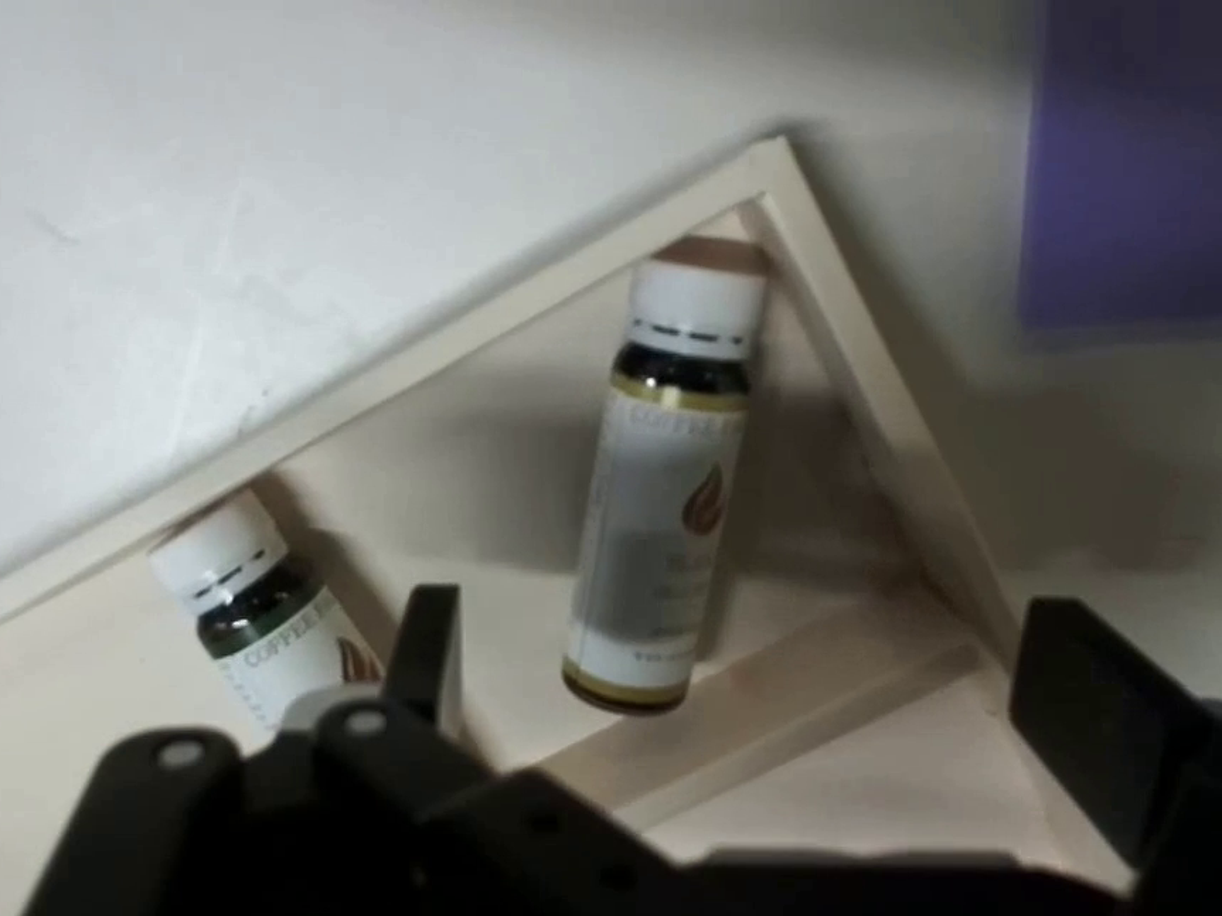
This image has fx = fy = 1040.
(1) How long is the bottle located at [278, 630], measured along its longest visible side?
Solution: Somewhere around 1.4 inches.
(2) The cap located at [214, 557] — how wide is it in reality?
Solution: Best guess: 0.6 inches.
(3) Any idea how wide the bottle located at [278, 630] is?
Solution: About 0.9 inches across.
(4) Need the cap located at [214, 557]'s length.
Solution: Maybe 0.9 inches.
(5) Between the bottle located at [278, 630] and the cap located at [214, 557], how far is it?
Solution: Around 0.7 inches.
(6) Quick one: depth of the bottle located at [278, 630]?
Solution: Looks like 7.3 inches.
(7) Looking at this photo, what's the depth of the cap located at [214, 557]?
Solution: It's 7.2 inches away.
